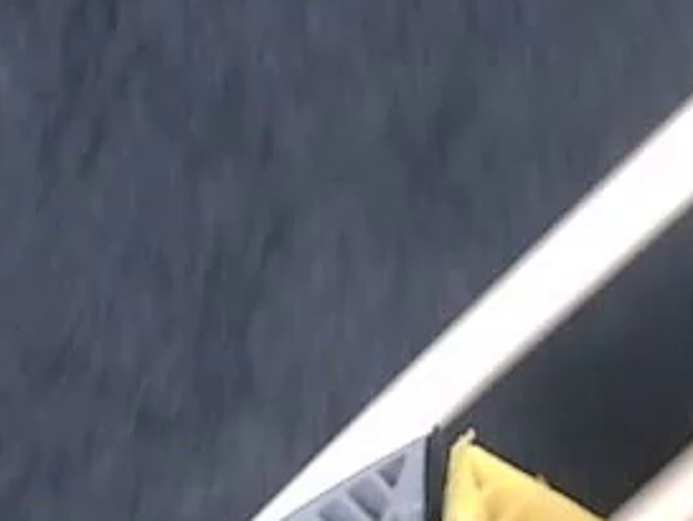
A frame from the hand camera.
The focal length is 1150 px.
Operator: Quick one: depth of the spot at pixel (100, 280)? In cm, please. No need to be exact.
Robot: 14
Operator: distance from camera to the spot at pixel (366, 448)? In cm, please. No need to be exact.
Robot: 14
Operator: The spot at pixel (267, 202): less than 10 cm from camera?
Robot: No
Operator: What's the z-distance of the spot at pixel (112, 110) from the camera? In cm, please. No need to be exact.
Robot: 14
Operator: What distance is the spot at pixel (36, 29) from the camera at? In cm, please. No need to be exact.
Robot: 13
Operator: depth from camera for the spot at pixel (229, 263)
In cm, please. No need to be exact.
Robot: 14
